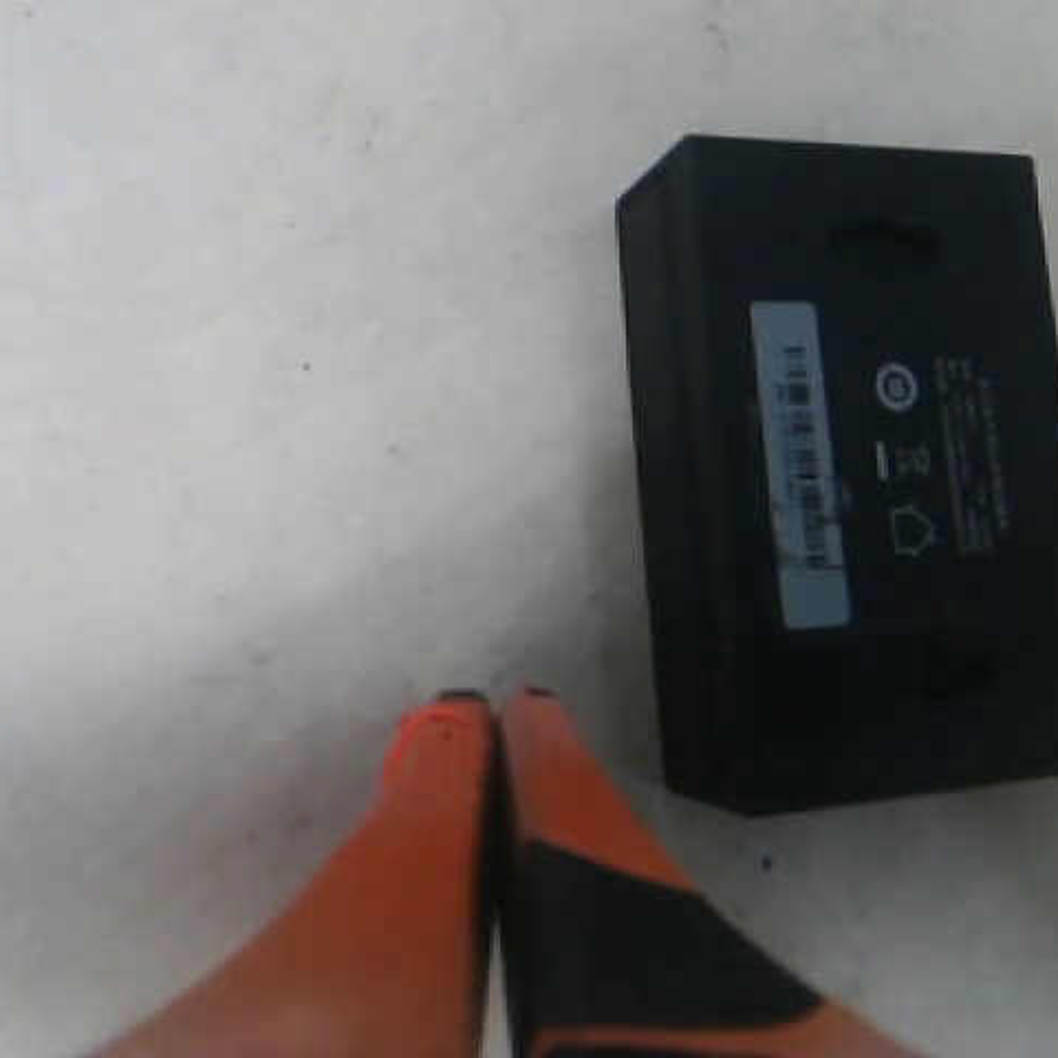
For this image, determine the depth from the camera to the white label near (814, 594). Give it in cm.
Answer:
Somewhere near 12.9 centimeters.
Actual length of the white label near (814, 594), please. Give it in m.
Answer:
0.039 meters.
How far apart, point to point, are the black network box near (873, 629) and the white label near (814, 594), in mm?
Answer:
Roughly 9 millimeters.
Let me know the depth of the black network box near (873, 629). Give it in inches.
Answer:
About 5.1 inches from the camera.
